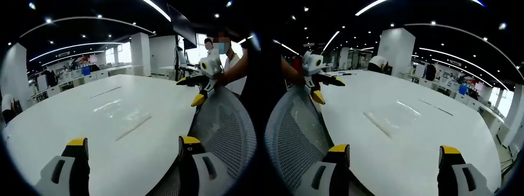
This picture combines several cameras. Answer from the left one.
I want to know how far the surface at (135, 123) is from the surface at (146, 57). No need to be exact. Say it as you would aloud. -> four hundred fifty-two centimetres
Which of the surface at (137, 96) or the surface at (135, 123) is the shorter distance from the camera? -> the surface at (135, 123)
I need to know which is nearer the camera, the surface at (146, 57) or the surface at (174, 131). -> the surface at (174, 131)
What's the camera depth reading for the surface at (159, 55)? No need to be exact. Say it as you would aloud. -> four hundred twenty-three centimetres
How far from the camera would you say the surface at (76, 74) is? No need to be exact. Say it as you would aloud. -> two hundred twenty-one centimetres
